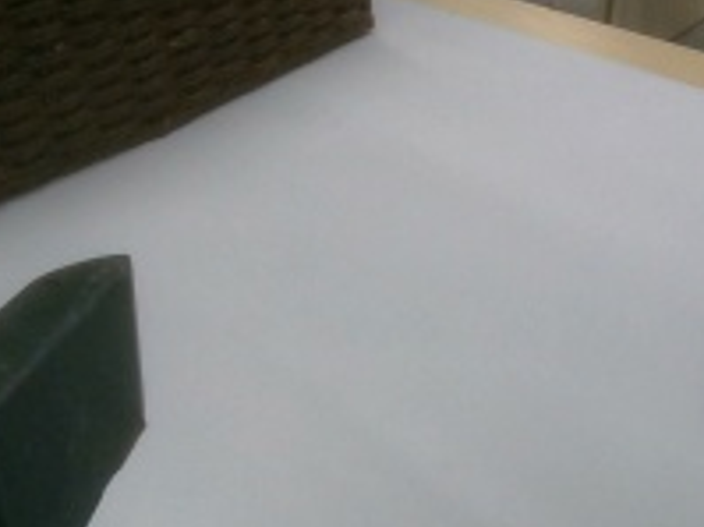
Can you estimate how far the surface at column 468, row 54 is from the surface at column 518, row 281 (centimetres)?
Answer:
22.7 cm
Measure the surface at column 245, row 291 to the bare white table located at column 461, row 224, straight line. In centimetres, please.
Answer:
10.4 cm
